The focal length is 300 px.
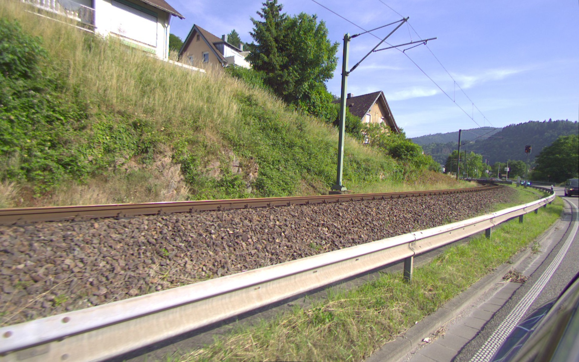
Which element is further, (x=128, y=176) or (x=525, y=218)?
(x=525, y=218)

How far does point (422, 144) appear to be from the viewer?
3250cm

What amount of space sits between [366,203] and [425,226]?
5.22 ft

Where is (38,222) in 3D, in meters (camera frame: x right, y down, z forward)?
(-3.08, 0.54, 3.73)

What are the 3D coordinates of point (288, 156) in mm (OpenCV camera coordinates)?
(152, -1060, 15598)

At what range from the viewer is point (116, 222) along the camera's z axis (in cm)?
386

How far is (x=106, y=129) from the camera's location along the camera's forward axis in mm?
8617

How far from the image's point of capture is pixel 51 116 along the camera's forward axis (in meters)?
7.72

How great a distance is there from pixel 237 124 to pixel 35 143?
7.28 meters

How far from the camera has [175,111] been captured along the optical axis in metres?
11.0

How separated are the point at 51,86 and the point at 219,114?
5971mm

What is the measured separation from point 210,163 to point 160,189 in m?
2.44

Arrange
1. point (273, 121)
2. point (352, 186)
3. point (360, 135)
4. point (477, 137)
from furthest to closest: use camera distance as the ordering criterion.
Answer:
1. point (477, 137)
2. point (360, 135)
3. point (352, 186)
4. point (273, 121)

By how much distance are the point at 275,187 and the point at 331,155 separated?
10.1 meters

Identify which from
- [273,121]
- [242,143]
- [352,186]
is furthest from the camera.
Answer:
[352,186]

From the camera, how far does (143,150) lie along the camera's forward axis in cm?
956

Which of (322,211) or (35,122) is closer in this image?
(322,211)

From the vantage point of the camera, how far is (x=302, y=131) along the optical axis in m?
19.6

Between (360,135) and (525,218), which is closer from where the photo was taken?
(525,218)

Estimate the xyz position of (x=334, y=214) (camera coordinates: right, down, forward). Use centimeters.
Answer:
(105, 76, 637)

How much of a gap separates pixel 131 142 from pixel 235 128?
445 centimetres

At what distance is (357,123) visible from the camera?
31.5 metres

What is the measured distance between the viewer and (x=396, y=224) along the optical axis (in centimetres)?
711
